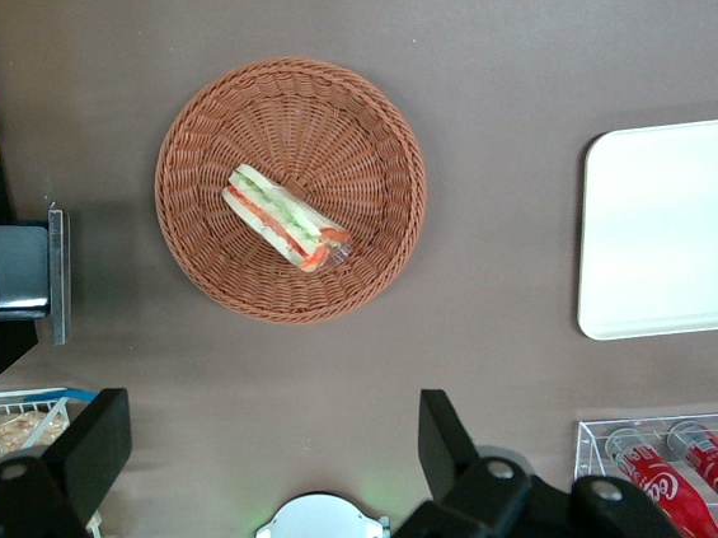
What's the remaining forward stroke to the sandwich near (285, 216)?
34 cm
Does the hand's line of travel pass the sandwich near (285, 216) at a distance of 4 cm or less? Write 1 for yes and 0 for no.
1
